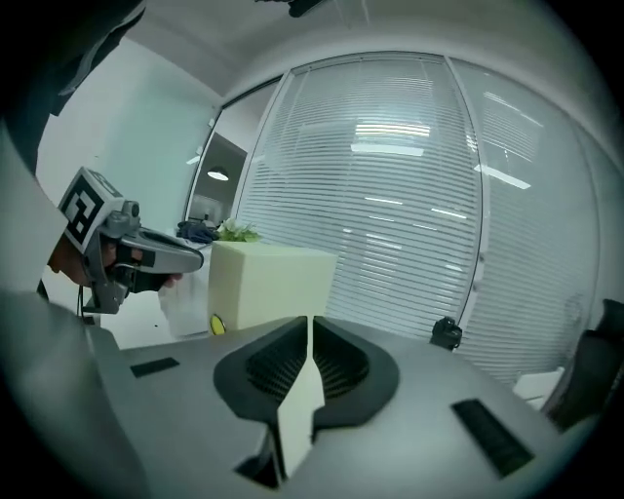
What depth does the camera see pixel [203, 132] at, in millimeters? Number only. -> 1042
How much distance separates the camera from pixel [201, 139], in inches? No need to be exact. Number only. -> 42
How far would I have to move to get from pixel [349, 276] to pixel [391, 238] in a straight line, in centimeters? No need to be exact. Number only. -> 20
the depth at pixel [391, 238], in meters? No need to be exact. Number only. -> 0.47
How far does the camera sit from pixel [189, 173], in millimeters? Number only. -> 1073
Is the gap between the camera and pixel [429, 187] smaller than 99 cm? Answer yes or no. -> yes
